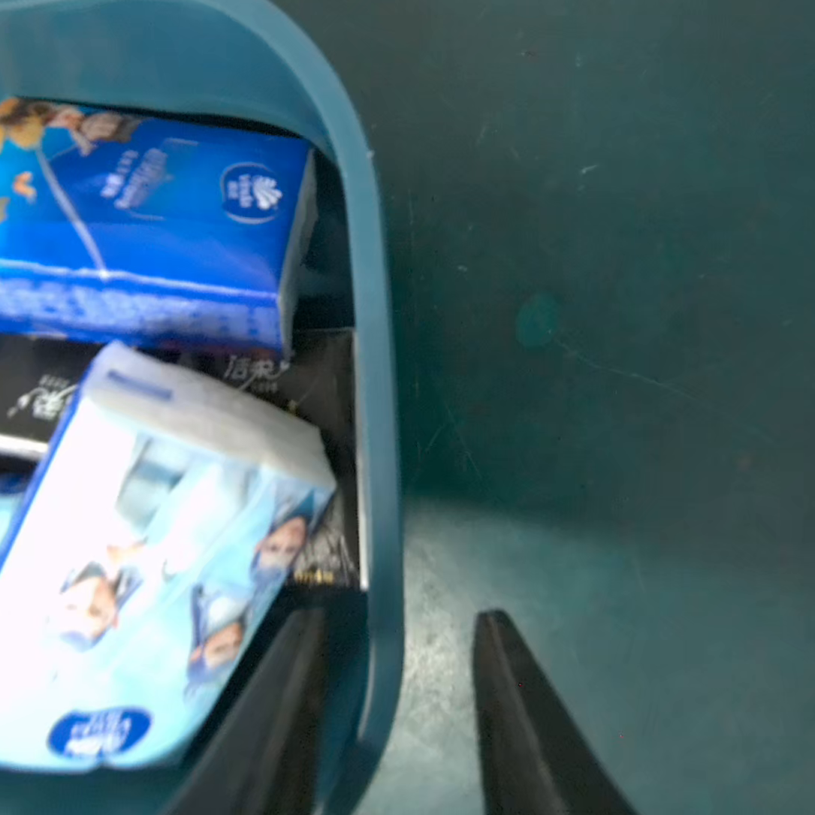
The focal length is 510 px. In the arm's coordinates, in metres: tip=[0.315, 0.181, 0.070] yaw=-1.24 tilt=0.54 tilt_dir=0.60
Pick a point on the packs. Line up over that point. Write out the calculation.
Packs: at (117, 230)
Going straight down, the gripper lands at: (377, 653)
Offset right in the picture ≈ -0.052 m
Offset up in the picture ≈ 0.076 m
Picture right, in the arm's axes = (cos(yaw), sin(yaw)) = (cos(-1.24), sin(-1.24)) = (0.325, -0.946)
Picture up, in the arm's axes = (-sin(yaw), cos(yaw)) = (0.946, 0.325)
Move = offset right × picture right + offset up × picture up = -0.052 × (0.325, -0.946) + 0.076 × (0.946, 0.325) = (0.055, 0.074) m
Goal = tip + move = (0.315, 0.181) + (0.055, 0.074) = (0.370, 0.255) m
Length of the move = √(0.055² + 0.074²) = 0.092 m
Lined up before the move (within 0.02 m)? 0.092 ≥ 0.02, so no
